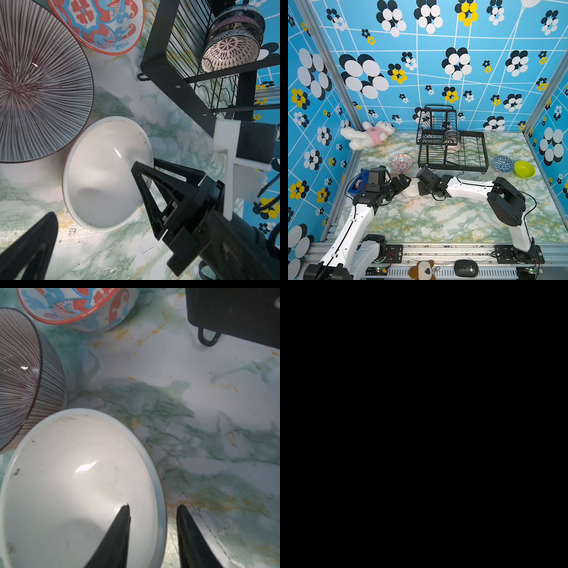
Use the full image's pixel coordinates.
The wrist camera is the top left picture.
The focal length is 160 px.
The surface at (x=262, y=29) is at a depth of 34 centimetres.
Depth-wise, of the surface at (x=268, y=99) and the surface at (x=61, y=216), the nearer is the surface at (x=61, y=216).
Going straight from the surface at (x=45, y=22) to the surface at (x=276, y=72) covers 88 centimetres.
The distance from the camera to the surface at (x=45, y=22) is 12 centimetres.
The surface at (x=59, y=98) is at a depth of 16 centimetres.
